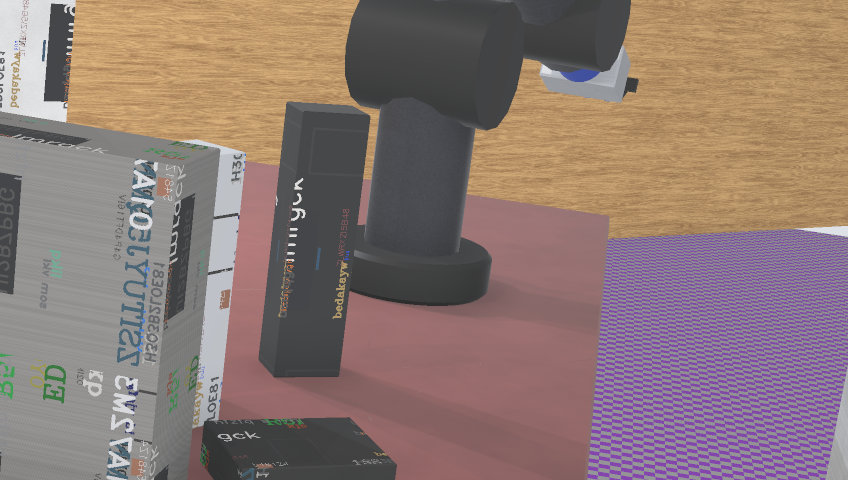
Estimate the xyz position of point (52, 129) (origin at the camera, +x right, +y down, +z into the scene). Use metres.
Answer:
(-0.195, -0.058, 0.861)

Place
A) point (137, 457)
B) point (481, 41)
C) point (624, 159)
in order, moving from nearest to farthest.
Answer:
point (137, 457) < point (481, 41) < point (624, 159)

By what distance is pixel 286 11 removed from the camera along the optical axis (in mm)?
3980

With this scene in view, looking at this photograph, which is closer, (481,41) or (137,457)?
(137,457)

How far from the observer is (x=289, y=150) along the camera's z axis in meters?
1.088

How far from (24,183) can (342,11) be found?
3.295 meters

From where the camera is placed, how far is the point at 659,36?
4777 mm

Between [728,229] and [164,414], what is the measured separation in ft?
14.671

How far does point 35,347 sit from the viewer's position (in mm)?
846

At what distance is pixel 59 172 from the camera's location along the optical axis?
824 millimetres

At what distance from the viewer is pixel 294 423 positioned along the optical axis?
95.0 cm

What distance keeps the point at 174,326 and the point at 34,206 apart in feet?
0.307

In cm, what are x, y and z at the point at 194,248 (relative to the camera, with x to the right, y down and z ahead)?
(-12.0, 0.4, 85.6)

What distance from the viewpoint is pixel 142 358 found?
2.737 feet

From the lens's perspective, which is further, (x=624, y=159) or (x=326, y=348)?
(x=624, y=159)

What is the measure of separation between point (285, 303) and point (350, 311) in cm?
19.7

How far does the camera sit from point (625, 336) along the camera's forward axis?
12.604 ft

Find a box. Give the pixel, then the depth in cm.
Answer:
(313, 239), 109.0 cm
